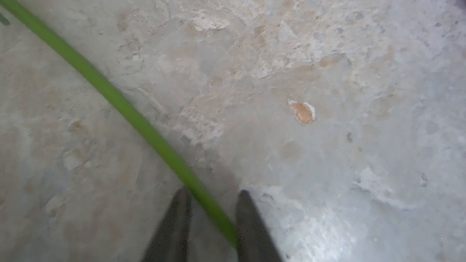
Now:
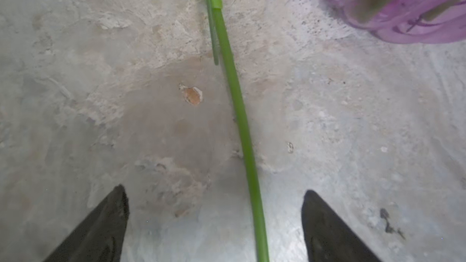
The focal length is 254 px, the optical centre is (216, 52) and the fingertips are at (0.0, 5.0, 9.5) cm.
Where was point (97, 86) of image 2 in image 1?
[192, 98]
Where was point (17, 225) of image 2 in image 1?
[107, 257]
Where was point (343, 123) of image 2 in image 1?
out of view
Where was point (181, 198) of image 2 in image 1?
[293, 236]
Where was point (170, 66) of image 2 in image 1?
[276, 76]
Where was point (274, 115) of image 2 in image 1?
[402, 139]
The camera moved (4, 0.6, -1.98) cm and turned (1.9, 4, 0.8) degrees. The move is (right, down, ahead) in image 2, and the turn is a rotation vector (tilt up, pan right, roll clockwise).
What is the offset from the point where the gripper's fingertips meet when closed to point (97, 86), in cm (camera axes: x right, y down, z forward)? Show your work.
Same point in image 1: (192, 98)
Lens distortion: small
With the camera's turn undone = (192, 98) rotated by (-1.9, -4, -0.8) degrees = (174, 108)
Disparity in x = 174 − 97 = 77 px
Pixels from centre = 174 − 216 = -42 px
Depth = (focal length × move right − pixels from centre × move ahead) ÷ disparity = (254 × 4 − (-42) × (-1.98)) ÷ 77 = (1016 − 83.16) ÷ 77 = 932.84 ÷ 77 = 12.1 cm
Right of the camera = (x − centre x) × depth ÷ focal length = (97 − 216) × 12.1 ÷ 254 = -5.7 cm
Down from the camera = (y − centre y) × depth ÷ focal length = (86 − 52) × 12.1 ÷ 254 = 1.6 cm
From the fingertips = (right, down, depth) − fingertips = (-5.7, 1.6, 12.1) − (0.0, 5.0, 9.5) = (-5.7, -3.4, 2.6) cm
Between the fingers? no
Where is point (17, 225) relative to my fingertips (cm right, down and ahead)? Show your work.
Same point in image 1: (107, 257)
Lens distortion: small
With the camera's turn undone = (107, 257) rotated by (-1.9, -4, -0.8) degrees = (85, 280)
Disparity in x = 85 − 17 = 68 px
Pixels from centre = 85 − 216 = -131 px
Depth = (focal length × move right − pixels from centre × move ahead) ÷ disparity = (254 × 4 − (-131) × (-1.98)) ÷ 68 = (1016 − 259.38) ÷ 68 = 756.62 ÷ 68 = 11.1 cm
Right of the camera ≈ -8.7 cm
Down from the camera ≈ 7.1 cm
From the fingertips = (right, down, depth) − fingertips = (-8.7, 7.1, 11.1) − (0.0, 5.0, 9.5) = (-8.7, 2.1, 1.6) cm
Between the fingers? no
